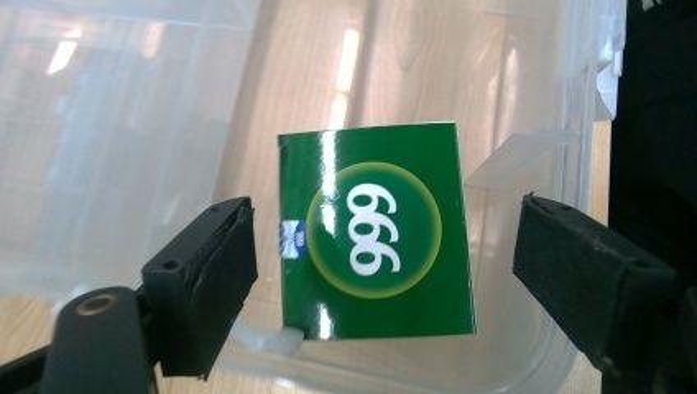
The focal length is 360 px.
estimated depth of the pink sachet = Pink sachet not found.
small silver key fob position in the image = Not in frame.
